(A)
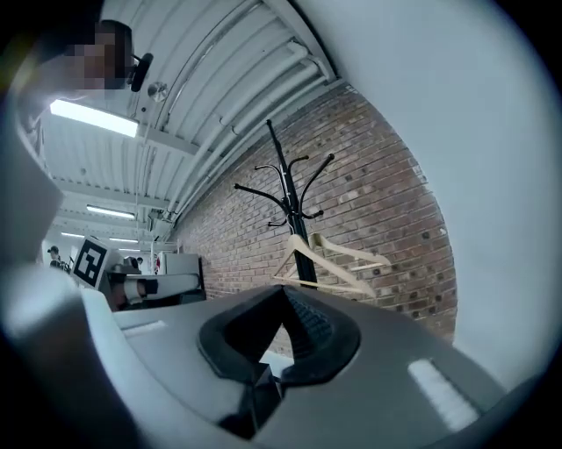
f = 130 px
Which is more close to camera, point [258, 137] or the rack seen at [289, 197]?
the rack seen at [289, 197]
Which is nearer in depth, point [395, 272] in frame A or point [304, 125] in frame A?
point [395, 272] in frame A
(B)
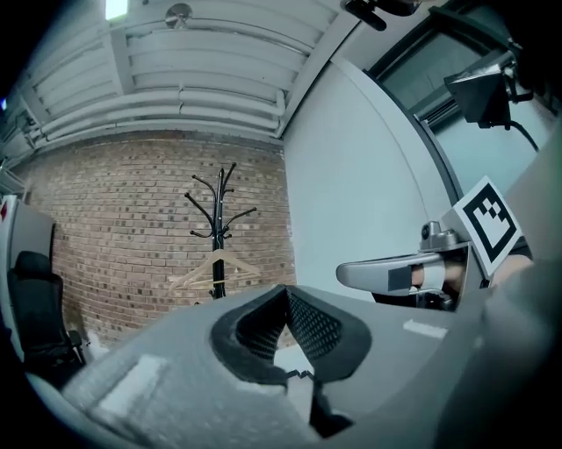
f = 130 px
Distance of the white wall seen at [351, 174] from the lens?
64.1 centimeters
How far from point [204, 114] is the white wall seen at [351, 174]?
132.7 centimeters
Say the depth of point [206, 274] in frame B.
87.3 centimeters
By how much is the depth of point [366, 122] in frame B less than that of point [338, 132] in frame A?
28.5 centimeters
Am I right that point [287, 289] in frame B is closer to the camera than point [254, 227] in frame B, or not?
yep
